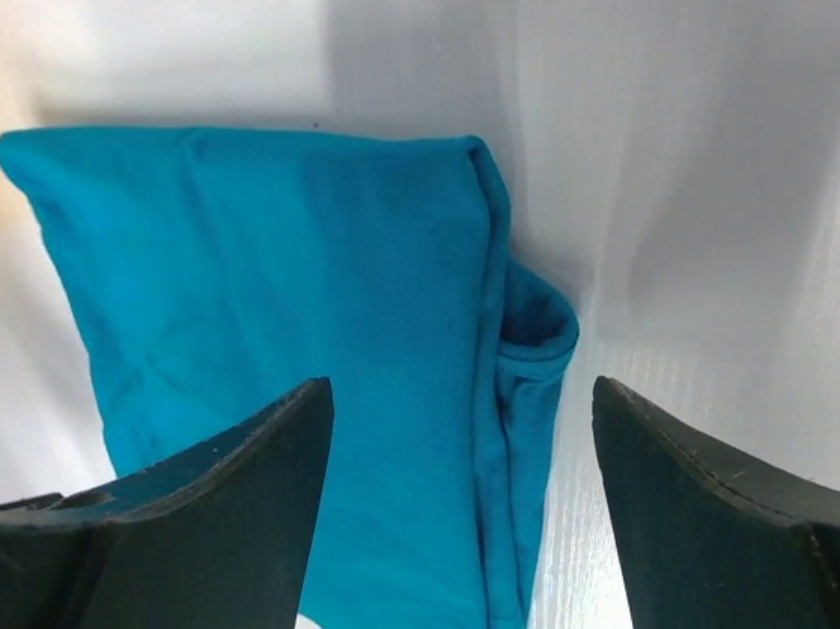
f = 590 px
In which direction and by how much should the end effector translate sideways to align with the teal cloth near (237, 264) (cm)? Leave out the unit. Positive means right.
-8.0

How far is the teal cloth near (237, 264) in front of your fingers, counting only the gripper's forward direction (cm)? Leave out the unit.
6.4

